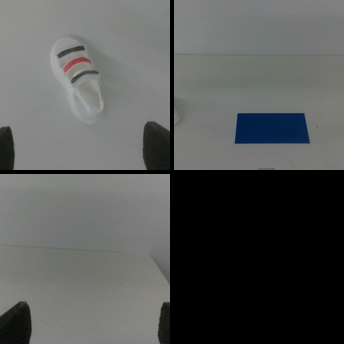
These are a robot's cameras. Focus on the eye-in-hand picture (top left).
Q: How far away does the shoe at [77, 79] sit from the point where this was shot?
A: 0.278 meters
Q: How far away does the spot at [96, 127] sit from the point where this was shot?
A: 0.321 meters
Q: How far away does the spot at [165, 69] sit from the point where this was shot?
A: 0.363 meters
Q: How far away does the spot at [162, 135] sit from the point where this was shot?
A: 0.099 meters
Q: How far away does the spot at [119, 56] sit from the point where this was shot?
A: 0.351 meters
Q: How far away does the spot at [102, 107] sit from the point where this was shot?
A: 0.294 meters
